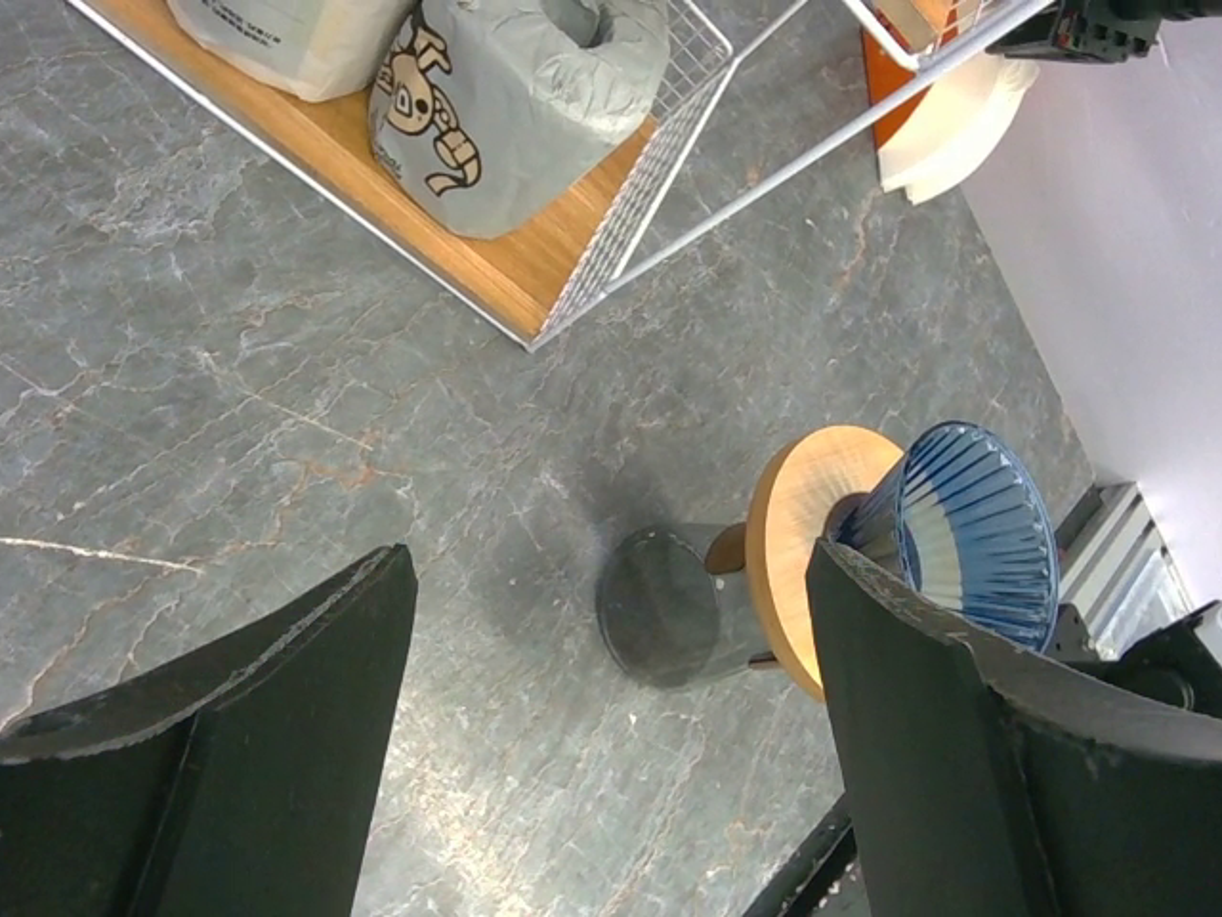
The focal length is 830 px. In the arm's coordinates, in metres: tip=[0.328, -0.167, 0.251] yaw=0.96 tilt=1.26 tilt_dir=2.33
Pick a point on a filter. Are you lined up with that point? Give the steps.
Filter: pixel (948, 524)
Spot straight below the gripper: (305, 661)
Gap right in the picture ≈ 0.218 m
Gap up in the picture ≈ 0.054 m
Picture right, in the arm's axes = (cos(yaw), sin(yaw)) = (cos(0.96), sin(0.96)) = (0.574, 0.819)
Picture up, in the arm's axes = (-sin(yaw), cos(yaw)) = (-0.819, 0.574)
Move = gap right × picture right + gap up × picture up = 0.218 × (0.574, 0.819) + 0.054 × (-0.819, 0.574) = (0.081, 0.210) m
New position = tip + move = (0.328, -0.167) + (0.081, 0.210) = (0.409, 0.043) m
Distance to move = √(0.081² + 0.210²) = 0.225 m
Lined up (within 0.02 m)? 0.225 ≥ 0.02, so no
